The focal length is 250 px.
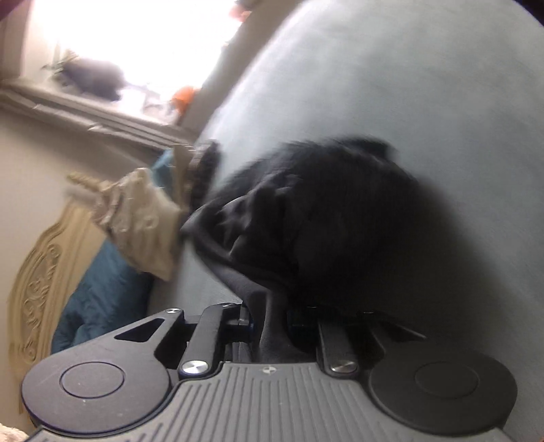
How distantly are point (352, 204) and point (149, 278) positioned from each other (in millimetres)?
973

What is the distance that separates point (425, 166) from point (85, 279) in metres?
1.349

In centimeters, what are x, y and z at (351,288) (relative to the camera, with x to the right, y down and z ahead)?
(4.6, 3.1, 13.5)

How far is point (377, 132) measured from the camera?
167 millimetres

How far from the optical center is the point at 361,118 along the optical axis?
187 mm

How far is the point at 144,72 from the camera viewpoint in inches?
66.31

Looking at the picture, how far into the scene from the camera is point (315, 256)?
0.338 ft

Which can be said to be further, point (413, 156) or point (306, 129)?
point (306, 129)

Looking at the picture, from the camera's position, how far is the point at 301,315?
9.2cm

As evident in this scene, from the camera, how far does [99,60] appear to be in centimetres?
134.4

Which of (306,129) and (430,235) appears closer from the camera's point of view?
(430,235)

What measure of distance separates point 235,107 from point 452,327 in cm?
75.5

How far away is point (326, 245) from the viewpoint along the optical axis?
10.3 cm

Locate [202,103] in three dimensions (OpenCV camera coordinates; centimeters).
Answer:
(-46.7, -90.2, 153.3)

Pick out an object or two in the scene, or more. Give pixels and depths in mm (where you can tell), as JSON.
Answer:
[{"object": "carved headboard", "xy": [44, 279]}, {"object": "grey sheet", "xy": [391, 75], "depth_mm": 166}, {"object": "beige cloth", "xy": [143, 218], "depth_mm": 631}, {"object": "bright window", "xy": [129, 41]}, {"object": "teal blanket", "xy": [102, 292], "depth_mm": 865}]

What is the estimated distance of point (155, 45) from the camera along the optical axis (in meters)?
1.477

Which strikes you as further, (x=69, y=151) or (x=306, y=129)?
(x=69, y=151)

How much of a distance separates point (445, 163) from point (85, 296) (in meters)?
1.296
